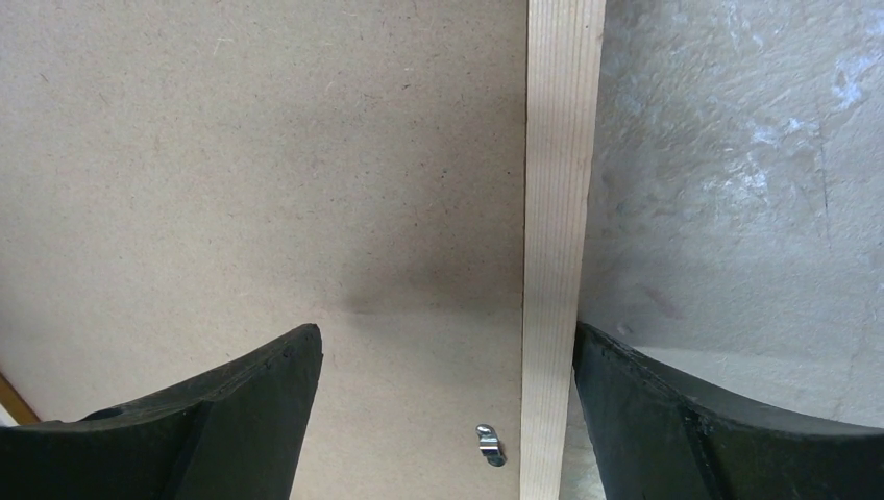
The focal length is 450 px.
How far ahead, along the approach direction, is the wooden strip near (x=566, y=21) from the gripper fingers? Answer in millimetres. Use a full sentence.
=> The approach-axis offset between the TCP and the wooden strip near (x=566, y=21) is 24 mm.
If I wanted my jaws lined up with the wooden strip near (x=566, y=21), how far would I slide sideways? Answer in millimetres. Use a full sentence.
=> Compared with the fingertips, the wooden strip near (x=566, y=21) sits off to the side by 28 mm to the right.
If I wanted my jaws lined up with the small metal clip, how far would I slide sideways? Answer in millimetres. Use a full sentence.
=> The side-to-side move that centers the gripper on the small metal clip is 18 mm to the right.
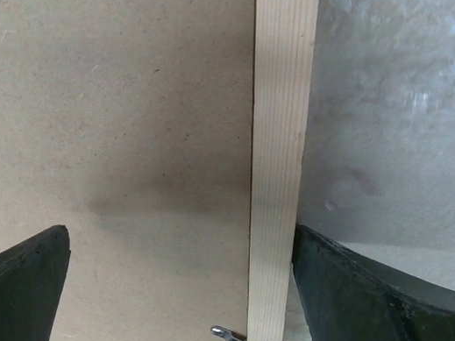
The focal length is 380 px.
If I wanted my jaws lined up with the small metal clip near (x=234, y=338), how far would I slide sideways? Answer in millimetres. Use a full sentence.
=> Compared with the fingertips, the small metal clip near (x=234, y=338) sits off to the side by 27 mm to the right.
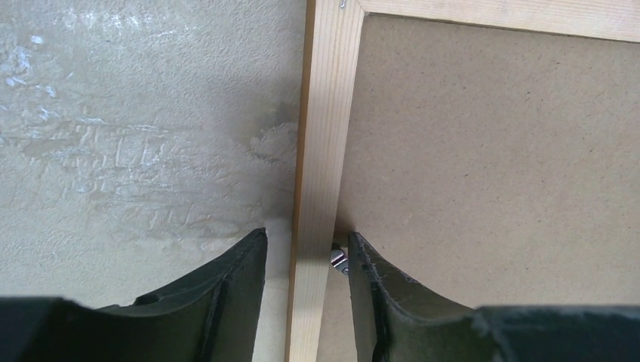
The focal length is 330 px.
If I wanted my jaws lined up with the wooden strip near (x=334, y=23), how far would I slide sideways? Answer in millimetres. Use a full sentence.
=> Compared with the fingertips, the wooden strip near (x=334, y=23) sits off to the side by 11 mm to the right.
